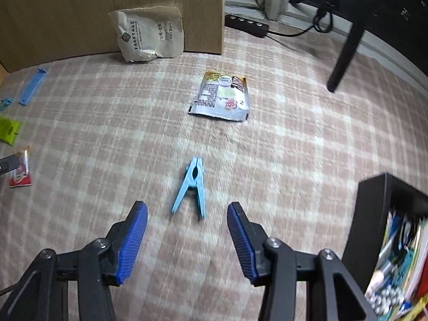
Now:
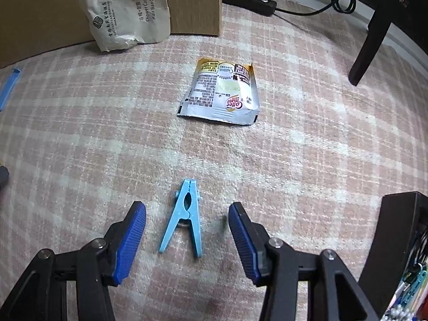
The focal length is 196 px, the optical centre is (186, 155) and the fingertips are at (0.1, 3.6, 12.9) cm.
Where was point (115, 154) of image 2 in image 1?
[138, 141]
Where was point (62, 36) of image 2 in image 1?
[89, 45]
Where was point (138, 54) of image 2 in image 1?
[157, 66]
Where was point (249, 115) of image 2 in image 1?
[241, 114]
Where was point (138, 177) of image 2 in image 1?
[157, 157]
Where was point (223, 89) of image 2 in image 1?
[223, 94]
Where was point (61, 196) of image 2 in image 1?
[87, 175]
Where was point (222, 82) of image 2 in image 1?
[222, 89]
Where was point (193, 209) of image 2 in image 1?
[199, 178]
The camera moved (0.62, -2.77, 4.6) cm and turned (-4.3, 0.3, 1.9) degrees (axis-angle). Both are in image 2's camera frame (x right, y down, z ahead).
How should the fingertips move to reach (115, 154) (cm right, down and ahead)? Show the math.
Match in image 1: (138, 141)
Lens distortion: small
Corrected for the turn = (138, 141) rotated by (4.3, -0.3, -1.9) degrees = (136, 128)
Parallax in y = 128 - 154 = -26 px
Pixels from centre = 128 - 155 = -27 px
Depth = (focal length × move down - pixels from centre × move ahead) / parallax = (196 × (-2.77) - (-27) × 4.6) / (-26) = (-542.92 - (-124.2)) / (-26) = -418.72 / (-26) = 16.1 cm
Right of the camera ≈ -6.1 cm
Down from the camera ≈ 0.0 cm
From the fingertips = (right, down, depth) - fingertips = (-6.1, 0.0, 16.1) - (0.1, 3.6, 12.9) = (-6.2, -3.6, 3.2) cm
Between the fingers? no
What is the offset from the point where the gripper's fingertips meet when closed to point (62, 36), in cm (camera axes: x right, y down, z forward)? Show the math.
Match in image 1: (89, 45)
Lens distortion: too large to triangulate
Depth by eye ≈ 18.3 cm
Right of the camera ≈ -16.5 cm
Down from the camera ≈ -15.7 cm
From the fingertips = (right, down, depth) - fingertips = (-16.5, -15.7, 18.3) - (0.1, 3.6, 12.9) = (-16.6, -19.3, 5.4) cm
Between the fingers? no
